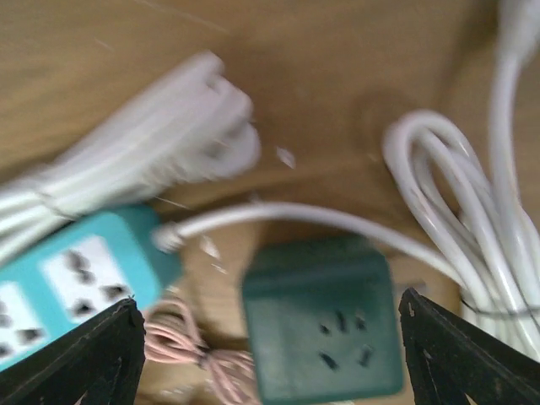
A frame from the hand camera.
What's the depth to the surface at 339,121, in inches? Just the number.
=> 6.6
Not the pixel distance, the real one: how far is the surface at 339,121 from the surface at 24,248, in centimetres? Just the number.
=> 16.3
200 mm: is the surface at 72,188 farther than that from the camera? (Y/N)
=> N
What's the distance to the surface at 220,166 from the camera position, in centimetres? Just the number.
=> 14.7
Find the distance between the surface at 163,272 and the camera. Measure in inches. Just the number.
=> 6.2
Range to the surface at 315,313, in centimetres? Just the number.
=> 11.8
